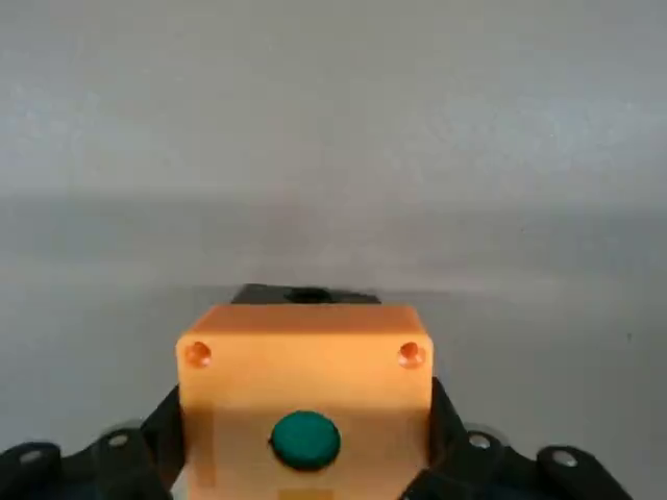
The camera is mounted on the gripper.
<question>Roughly how much farther back than the green button at x=304, y=438 is point x=473, y=43?</question>
<answer>by 5.6 centimeters</answer>
<question>Roughly how far is point x=372, y=94 from the green button at x=304, y=438 in the actual scene?</question>
<answer>Somewhere around 14.5 centimeters.</answer>
<question>Tell me which of point x=171, y=153 and point x=491, y=463 sits nearer to the lens.</question>
<answer>Point x=491, y=463.</answer>
<question>Length of the straight line joining point x=473, y=43 and point x=264, y=59?</question>
<answer>About 9.4 centimeters.</answer>
<question>From the camera, how far is point x=476, y=304?</question>
<answer>Point x=476, y=304 sits about 20.1 centimeters away.</answer>
<question>Where along the depth axis is point x=264, y=59, counting from the camera?</question>
<answer>Looks like 18.0 centimeters.</answer>
<question>What is the distance between the camera and point x=372, y=94?</question>
<answer>18.3 centimeters or so.</answer>
<question>In this photo, does point x=6, y=247 lie less than 43 centimeters from the point the shot was taken from? (Y/N)</question>
<answer>Y</answer>
